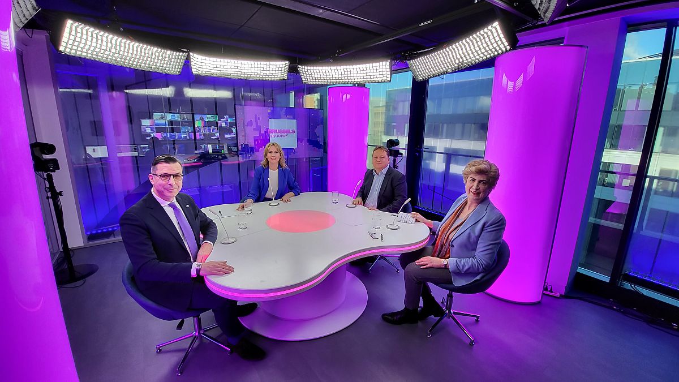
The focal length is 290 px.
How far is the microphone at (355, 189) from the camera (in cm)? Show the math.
Edges: (362, 179), (348, 207)
Real span across the line of sight ≈ 37.4 cm
Span in the image = √((362 - 348)² + (207 - 179)²) = 31 px
Depth = focal length × real span / span in the image = 290 × 37.4 / 31 = 349.9 cm
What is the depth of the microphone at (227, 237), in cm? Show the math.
Edges: (210, 208), (230, 244)
Real span across the line of sight ≈ 33.6 cm
Span in the image = √((230 - 210)² + (244 - 208)²) = 41 px
Depth = focal length × real span / span in the image = 290 × 33.6 / 41 = 237.7 cm
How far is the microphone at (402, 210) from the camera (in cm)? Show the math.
Edges: (410, 198), (388, 229)
Real span across the line of sight ≈ 35.5 cm
Span in the image = √((410 - 388)² + (229 - 198)²) = 38 px
Depth = focal length × real span / span in the image = 290 × 35.5 / 38 = 270.9 cm
